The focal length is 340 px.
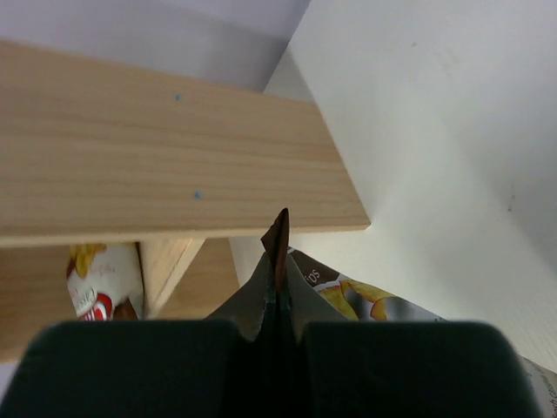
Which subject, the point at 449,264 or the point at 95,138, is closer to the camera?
the point at 95,138

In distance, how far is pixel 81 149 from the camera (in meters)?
0.282

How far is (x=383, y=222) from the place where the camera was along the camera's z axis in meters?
0.396

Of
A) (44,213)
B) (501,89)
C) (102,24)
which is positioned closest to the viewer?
(44,213)

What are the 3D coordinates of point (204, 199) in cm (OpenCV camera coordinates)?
(-7.2, -1.2, 31.5)

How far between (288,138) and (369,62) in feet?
0.439

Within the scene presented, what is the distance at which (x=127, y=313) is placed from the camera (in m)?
0.448

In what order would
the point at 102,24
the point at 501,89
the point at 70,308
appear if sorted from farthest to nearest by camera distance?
the point at 70,308, the point at 102,24, the point at 501,89

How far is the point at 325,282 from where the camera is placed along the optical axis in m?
0.169

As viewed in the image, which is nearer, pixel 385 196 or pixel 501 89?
pixel 501 89

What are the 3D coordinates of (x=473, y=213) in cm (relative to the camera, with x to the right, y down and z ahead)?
(17.4, 0.1, 30.7)

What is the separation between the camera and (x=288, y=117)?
17.67 inches

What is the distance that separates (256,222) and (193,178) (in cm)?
7.2

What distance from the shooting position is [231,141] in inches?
14.68

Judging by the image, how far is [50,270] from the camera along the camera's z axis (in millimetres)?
561

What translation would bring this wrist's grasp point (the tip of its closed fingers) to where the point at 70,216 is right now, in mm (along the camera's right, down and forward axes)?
(-155, -17, 101)

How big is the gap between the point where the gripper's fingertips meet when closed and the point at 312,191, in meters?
0.251

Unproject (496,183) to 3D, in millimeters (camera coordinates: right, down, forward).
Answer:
(185, -25, 291)

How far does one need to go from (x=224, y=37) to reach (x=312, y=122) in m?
0.209

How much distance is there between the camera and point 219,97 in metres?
0.404

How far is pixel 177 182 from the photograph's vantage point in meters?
0.311

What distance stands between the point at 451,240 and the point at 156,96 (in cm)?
33.1

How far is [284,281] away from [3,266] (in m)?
0.614

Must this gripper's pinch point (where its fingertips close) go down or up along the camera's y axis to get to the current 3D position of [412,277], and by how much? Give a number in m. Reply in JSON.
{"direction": "down", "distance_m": 0.049}

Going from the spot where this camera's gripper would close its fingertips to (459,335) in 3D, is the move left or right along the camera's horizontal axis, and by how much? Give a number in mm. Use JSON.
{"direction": "right", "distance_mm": 19}

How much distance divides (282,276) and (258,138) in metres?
0.310

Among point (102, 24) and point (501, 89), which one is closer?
point (501, 89)
